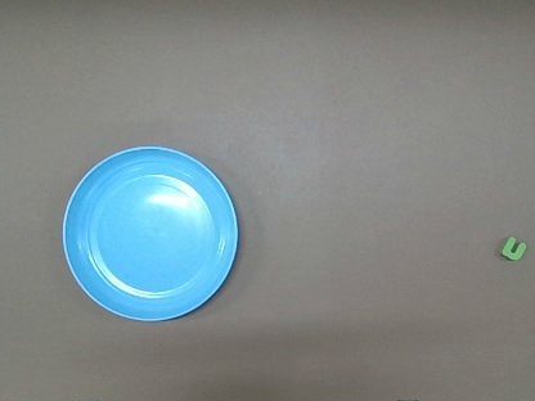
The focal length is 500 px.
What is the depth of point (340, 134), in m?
0.589
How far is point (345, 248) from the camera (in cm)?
59.0
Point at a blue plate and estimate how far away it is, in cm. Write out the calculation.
Pixel: (151, 224)
Endpoints: (63, 233), (237, 233)
Size in pixels = 237 - 63 = 174 px
Real size ~ 19.6 cm
Depth = focal length * real size / size in pixels = 500 * 19.6 / 174 = 56.3 cm
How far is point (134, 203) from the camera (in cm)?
57.8
